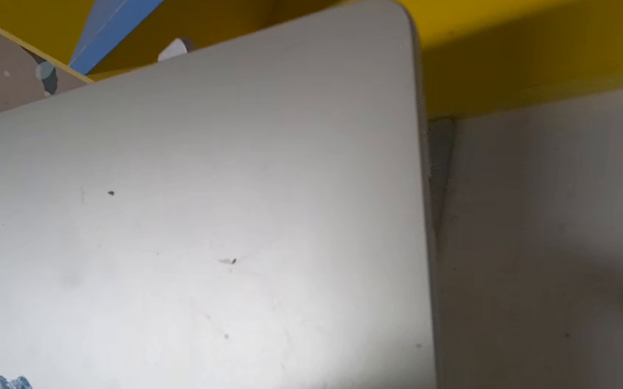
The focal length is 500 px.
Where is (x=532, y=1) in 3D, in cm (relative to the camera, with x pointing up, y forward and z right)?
(7.8, 23.4, 9.8)

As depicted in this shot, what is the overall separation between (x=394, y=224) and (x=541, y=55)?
15.0 cm

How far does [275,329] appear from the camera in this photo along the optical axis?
12.3cm

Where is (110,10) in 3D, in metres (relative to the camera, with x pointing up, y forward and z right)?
(0.094, 0.295, -0.114)

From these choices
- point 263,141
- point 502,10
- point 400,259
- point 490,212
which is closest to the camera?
point 400,259

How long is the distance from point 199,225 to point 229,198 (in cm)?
1.2

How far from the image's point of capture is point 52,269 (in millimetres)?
162

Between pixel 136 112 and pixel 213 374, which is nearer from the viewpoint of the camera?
pixel 213 374

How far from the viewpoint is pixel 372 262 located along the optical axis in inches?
4.46

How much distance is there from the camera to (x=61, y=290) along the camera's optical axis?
15.9cm

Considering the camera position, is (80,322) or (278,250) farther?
(80,322)

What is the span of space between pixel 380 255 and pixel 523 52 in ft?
0.518

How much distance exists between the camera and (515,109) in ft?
0.753

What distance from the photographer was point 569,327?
0.571 feet

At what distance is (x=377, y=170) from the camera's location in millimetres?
116

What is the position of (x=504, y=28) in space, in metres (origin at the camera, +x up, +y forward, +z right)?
(0.069, 0.243, 0.089)

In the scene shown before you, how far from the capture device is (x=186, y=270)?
0.451 feet

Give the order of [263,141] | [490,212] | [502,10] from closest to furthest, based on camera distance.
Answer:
[263,141] → [490,212] → [502,10]

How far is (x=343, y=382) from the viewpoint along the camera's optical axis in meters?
0.113

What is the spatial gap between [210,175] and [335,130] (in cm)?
3.8

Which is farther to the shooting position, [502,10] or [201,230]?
[502,10]

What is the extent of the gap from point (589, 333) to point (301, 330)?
11.0 cm

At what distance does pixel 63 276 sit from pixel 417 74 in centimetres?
12.3
